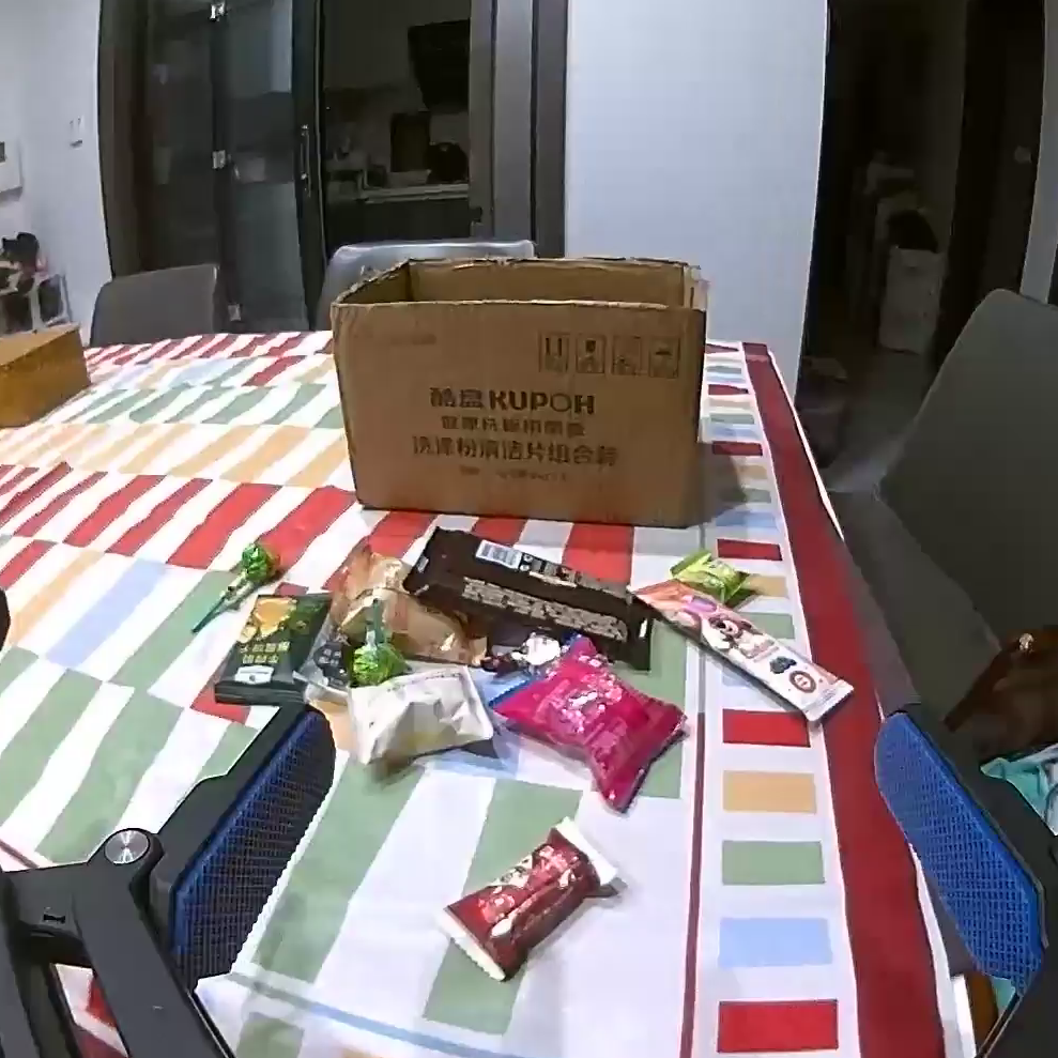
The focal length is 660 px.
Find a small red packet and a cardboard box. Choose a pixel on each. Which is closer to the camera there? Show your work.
Small red packet: at (575, 707), depth ≈ 26.7 cm
Cardboard box: at (497, 388), depth ≈ 39.1 cm
Compare the depths: 26.7 < 39.1
Closer to the camera: small red packet
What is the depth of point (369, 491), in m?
0.444
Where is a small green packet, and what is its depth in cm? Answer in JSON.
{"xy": [277, 634], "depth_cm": 31.6}
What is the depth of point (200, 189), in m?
1.616
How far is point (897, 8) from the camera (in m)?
2.808
